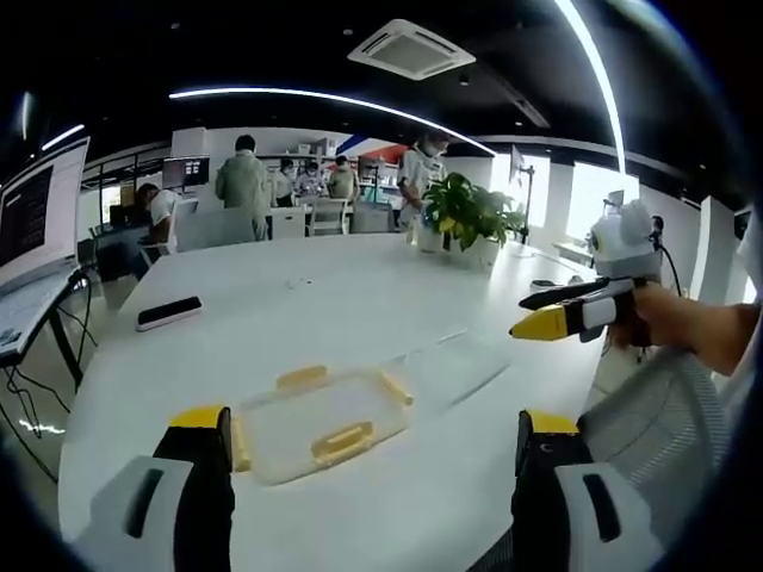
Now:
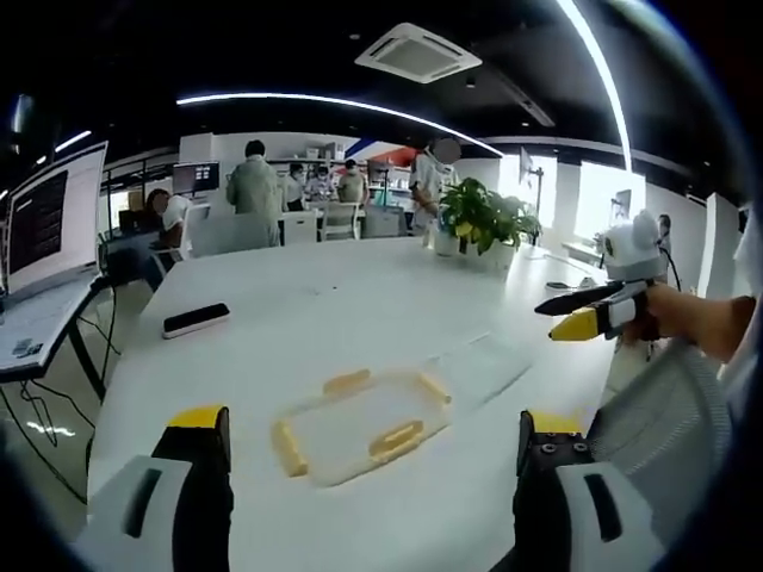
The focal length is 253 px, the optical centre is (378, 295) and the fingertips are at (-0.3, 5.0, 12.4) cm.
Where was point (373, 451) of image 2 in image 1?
[317, 452]
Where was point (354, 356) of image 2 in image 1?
[321, 352]
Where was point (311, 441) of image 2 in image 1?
[261, 437]
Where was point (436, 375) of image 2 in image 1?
[399, 375]
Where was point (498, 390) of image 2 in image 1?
[470, 391]
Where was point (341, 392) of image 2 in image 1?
[296, 388]
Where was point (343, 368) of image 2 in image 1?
[302, 364]
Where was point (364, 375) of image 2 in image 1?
[319, 372]
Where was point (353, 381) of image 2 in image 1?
[308, 378]
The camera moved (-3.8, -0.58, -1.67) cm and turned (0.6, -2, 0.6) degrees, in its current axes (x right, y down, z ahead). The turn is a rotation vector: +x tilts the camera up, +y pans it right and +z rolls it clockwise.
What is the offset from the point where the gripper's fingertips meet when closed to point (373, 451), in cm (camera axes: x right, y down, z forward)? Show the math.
In image 1: (317, 452)
Lens distortion: too large to triangulate
Estimated depth ≈ 19.5 cm
Right of the camera ≈ -0.4 cm
Down from the camera ≈ 13.9 cm
From the fingertips = (right, down, depth) - fingertips = (-0.4, 13.9, 19.5) - (-0.3, 5.0, 12.4) = (-0.1, 8.9, 7.1) cm
Between the fingers? no
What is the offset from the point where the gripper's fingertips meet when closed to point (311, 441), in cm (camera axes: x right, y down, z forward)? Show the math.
In image 1: (261, 437)
Lens distortion: too large to triangulate
Estimated depth ≈ 22.0 cm
Right of the camera ≈ -6.8 cm
Down from the camera ≈ 14.9 cm
From the fingertips = (right, down, depth) - fingertips = (-6.8, 14.9, 22.0) - (-0.3, 5.0, 12.4) = (-6.5, 9.9, 9.6) cm
Between the fingers? no
